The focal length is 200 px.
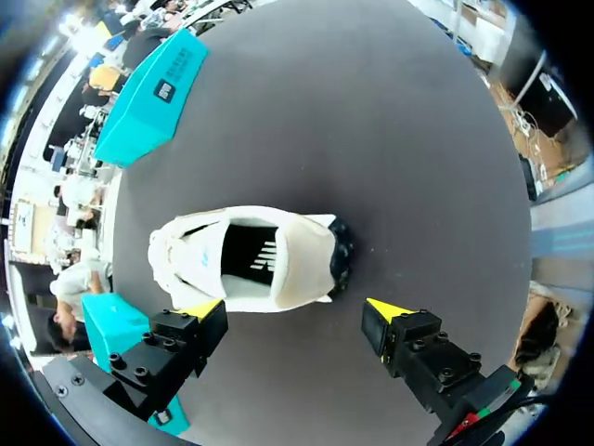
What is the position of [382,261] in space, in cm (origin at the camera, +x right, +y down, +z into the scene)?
(9.4, 3.6, 19.5)

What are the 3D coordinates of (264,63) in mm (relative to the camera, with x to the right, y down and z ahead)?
(-62, -327, 287)

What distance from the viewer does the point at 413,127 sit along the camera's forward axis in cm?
19.3

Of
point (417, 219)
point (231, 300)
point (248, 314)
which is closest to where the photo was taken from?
point (231, 300)

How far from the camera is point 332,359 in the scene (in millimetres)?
197

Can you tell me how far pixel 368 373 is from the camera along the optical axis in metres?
0.180

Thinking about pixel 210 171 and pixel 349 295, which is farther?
pixel 210 171

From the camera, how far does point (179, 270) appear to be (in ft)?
0.596

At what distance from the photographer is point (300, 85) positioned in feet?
0.827

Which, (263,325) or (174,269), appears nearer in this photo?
(174,269)

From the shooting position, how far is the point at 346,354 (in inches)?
7.59

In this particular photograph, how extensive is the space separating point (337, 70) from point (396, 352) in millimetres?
351

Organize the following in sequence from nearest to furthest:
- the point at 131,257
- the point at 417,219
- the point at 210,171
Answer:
the point at 417,219 < the point at 210,171 < the point at 131,257

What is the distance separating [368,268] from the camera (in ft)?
0.654

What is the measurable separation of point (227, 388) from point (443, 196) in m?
0.427

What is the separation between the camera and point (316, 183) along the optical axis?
22.8 cm

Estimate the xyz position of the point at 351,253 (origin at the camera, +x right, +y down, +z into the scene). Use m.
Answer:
(0.060, 0.027, 0.203)

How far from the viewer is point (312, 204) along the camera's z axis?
0.745ft

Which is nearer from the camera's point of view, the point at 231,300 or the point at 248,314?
the point at 231,300

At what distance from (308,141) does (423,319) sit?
0.232 metres

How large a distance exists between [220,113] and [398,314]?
38.6 cm

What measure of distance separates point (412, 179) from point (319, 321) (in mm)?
195

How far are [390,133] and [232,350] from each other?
0.370m
